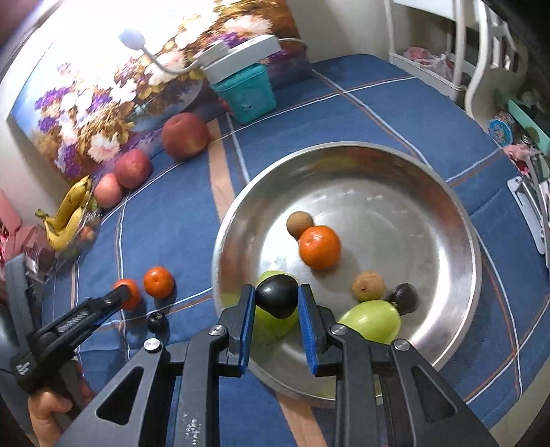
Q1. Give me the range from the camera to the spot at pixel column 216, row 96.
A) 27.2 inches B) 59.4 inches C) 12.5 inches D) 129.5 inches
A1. C)

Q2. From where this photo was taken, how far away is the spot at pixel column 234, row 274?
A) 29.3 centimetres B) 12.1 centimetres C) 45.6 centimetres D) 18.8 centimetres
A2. D)

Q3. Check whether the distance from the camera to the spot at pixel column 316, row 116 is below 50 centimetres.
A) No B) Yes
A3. B)

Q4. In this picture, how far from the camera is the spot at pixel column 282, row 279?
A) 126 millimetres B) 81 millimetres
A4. A)

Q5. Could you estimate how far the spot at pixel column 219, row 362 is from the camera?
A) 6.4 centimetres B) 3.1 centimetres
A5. A)

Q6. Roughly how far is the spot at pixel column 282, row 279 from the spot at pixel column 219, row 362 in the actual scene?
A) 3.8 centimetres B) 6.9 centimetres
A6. B)

